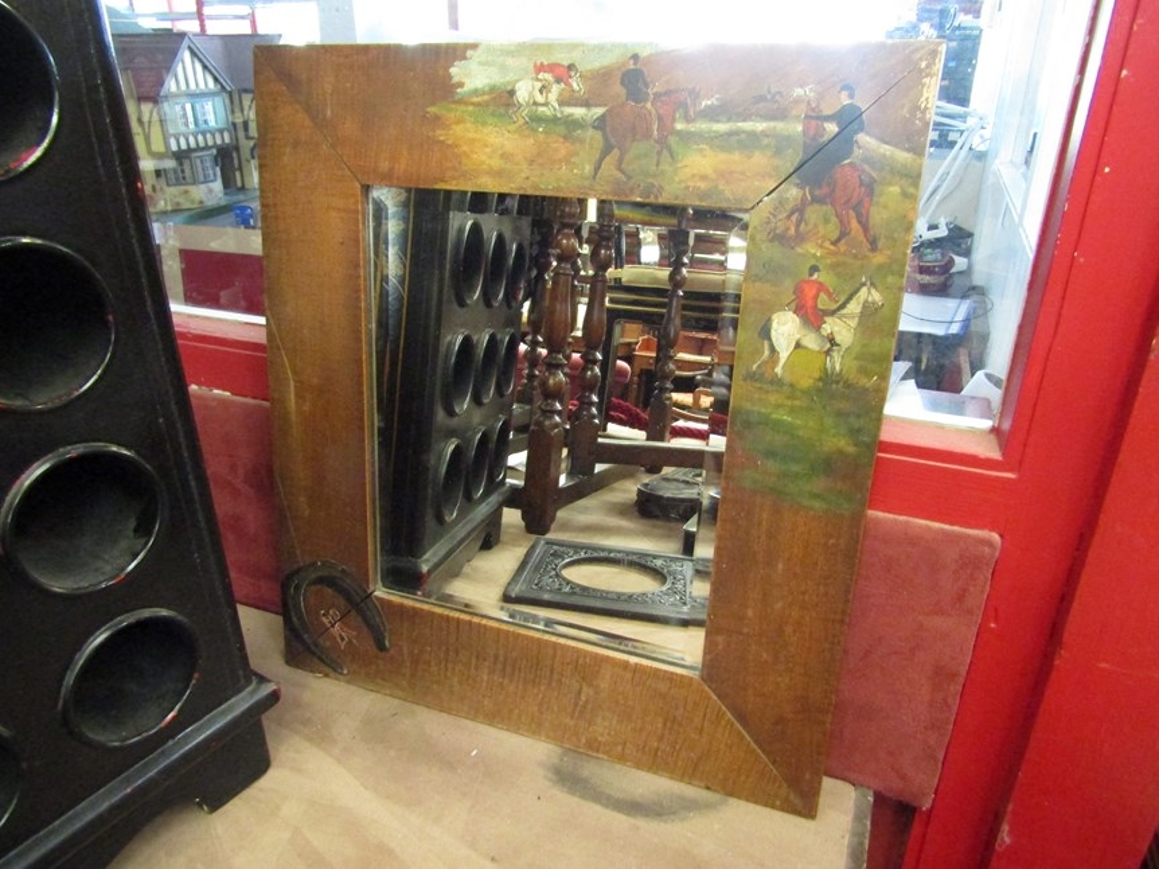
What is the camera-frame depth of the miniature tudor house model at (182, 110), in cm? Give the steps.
Edges: (191, 34), (191, 210)
Real size across the line of sight ~ 18.3 cm
Apparent size = 210 - 34 = 176 px
Focal length ~ 790 px
Depth = focal length * real size / apparent size = 790 * 18.3 / 176 = 82.1 cm
